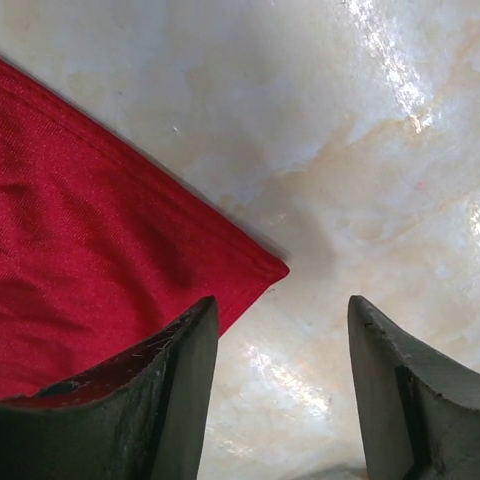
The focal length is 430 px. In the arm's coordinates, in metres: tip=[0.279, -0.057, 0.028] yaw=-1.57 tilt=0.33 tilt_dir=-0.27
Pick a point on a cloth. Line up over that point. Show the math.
Cloth: pixel (48, 249)
Spot straight below the gripper: (280, 277)
Gap right in the picture ~ -0.078 m
Gap up in the picture ~ 0.017 m
Picture right, in the arm's axes = (cos(yaw), sin(yaw)) = (cos(-1.57), sin(-1.57)) = (0.001, -1.000)
Picture up, in the arm's axes = (-sin(yaw), cos(yaw)) = (1.000, 0.001)
Move = gap right * picture right + gap up * picture up = -0.078 * (0.001, -1.000) + 0.017 * (1.000, 0.001) = (0.017, 0.078) m
Goal = tip + move = (0.279, -0.057) + (0.017, 0.078) = (0.296, 0.021) m
Length of the move = sqrt(0.017**2 + 0.078**2) = 0.080 m
Lined up already (within 0.02 m)? 0.080 >= 0.02, so no
